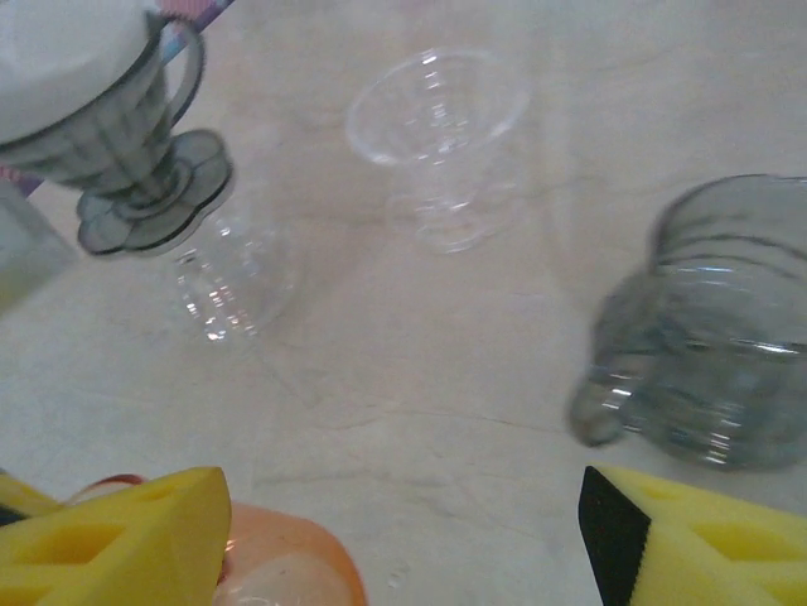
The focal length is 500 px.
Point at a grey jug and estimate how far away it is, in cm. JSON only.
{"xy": [708, 341], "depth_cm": 16.8}
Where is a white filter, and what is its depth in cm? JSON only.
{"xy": [52, 57], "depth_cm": 18.9}
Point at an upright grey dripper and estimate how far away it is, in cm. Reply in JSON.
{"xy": [139, 166], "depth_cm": 23.3}
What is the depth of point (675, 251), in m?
0.231
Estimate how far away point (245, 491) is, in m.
0.273
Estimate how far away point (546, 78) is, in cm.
39.9
